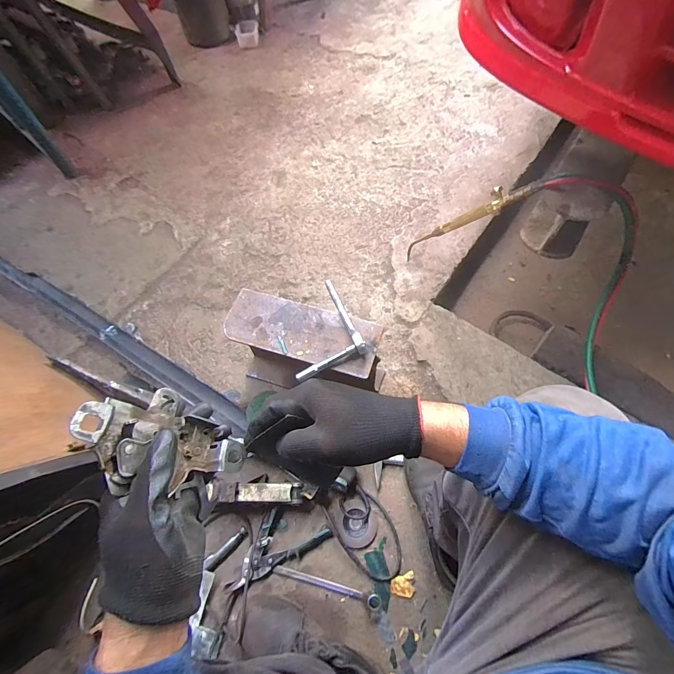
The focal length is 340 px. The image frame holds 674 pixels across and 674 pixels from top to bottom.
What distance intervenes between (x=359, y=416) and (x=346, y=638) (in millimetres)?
636

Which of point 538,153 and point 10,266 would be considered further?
point 538,153

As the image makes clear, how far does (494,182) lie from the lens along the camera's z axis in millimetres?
1221

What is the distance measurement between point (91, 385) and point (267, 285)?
543mm

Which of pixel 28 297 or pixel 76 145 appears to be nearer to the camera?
pixel 28 297

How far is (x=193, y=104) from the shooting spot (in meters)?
1.513

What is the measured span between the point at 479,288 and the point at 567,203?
1.566ft

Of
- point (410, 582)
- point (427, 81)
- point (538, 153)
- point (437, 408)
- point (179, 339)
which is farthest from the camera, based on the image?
point (427, 81)

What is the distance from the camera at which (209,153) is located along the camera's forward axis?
4.436 feet

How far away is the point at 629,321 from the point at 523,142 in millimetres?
767

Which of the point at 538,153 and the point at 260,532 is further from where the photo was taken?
the point at 538,153

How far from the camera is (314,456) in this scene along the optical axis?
0.302 meters

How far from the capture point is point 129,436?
286 millimetres

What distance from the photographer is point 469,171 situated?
125.0 centimetres

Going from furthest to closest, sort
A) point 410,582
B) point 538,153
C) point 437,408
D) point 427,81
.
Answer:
point 427,81
point 538,153
point 410,582
point 437,408

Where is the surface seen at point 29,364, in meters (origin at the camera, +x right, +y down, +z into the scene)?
(-0.761, 0.067, 0.844)

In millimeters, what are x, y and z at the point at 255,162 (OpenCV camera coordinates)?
(-316, -675, 1318)

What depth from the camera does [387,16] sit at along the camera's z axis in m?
1.827

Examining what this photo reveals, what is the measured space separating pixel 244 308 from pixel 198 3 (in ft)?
5.982

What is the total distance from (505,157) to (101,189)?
5.003 feet

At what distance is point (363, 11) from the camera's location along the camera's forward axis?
1.881 m

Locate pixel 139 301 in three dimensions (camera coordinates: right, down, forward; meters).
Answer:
(-0.621, -0.113, 1.069)

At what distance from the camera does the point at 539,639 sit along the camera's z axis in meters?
0.322
